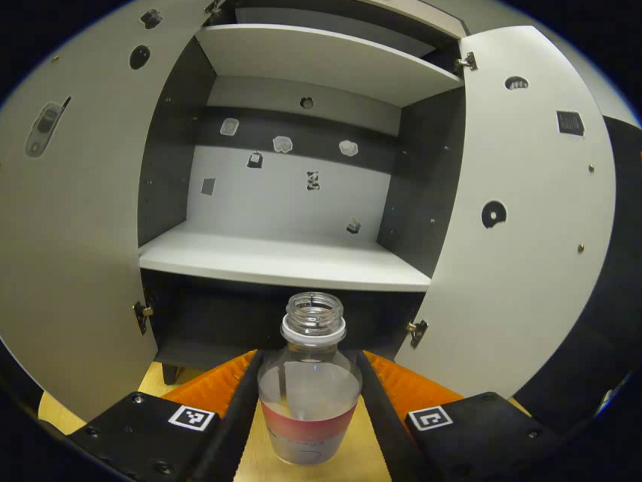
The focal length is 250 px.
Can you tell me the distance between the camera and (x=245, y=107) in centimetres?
45.2

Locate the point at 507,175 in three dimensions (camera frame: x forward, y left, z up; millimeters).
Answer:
(225, -232, 96)

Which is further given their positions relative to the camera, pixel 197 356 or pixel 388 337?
pixel 388 337

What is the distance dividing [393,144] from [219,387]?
0.618 metres

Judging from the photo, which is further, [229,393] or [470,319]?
[470,319]

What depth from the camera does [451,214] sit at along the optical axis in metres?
0.337

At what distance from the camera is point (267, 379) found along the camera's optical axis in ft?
0.341

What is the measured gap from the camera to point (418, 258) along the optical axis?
407 mm

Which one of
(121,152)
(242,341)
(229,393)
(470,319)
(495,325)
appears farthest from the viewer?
(242,341)

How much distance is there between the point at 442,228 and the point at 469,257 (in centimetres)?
9.1

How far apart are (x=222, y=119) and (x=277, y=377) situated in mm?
561

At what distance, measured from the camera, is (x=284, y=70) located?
40.1 centimetres

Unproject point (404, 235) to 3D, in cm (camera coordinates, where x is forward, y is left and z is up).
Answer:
(47.2, -16.9, 1.3)

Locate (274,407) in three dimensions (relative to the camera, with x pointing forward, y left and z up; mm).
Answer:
(97, 24, -99)

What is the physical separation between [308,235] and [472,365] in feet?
1.440

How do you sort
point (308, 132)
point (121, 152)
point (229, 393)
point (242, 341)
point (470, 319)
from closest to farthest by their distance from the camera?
point (229, 393)
point (121, 152)
point (470, 319)
point (242, 341)
point (308, 132)

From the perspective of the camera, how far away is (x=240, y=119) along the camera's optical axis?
45.9cm

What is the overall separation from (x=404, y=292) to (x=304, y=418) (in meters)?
0.357

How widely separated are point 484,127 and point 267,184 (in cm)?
45.0

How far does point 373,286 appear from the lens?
32.0 centimetres

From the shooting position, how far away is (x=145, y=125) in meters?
0.201

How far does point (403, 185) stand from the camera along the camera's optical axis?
1.647ft

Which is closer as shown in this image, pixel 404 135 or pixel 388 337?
pixel 388 337
